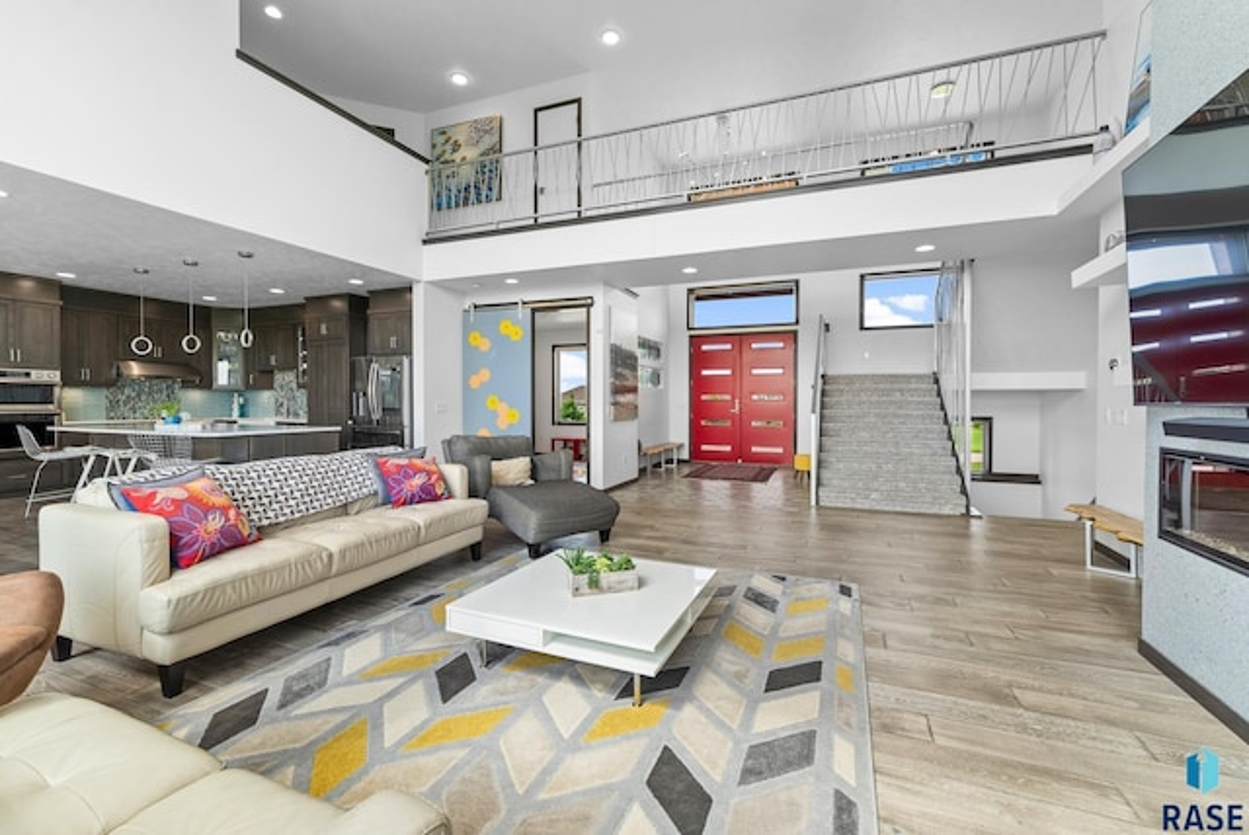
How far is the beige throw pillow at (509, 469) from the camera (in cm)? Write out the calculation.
Endpoints: (490, 471), (531, 471)
True size ≈ 35.0 cm
Apparent size = 531 − 490 = 41 px
Focal length ≈ 530 px
Distance = focal length × true size ÷ apparent size = 530 × 35.0 ÷ 41 = 452.4 cm
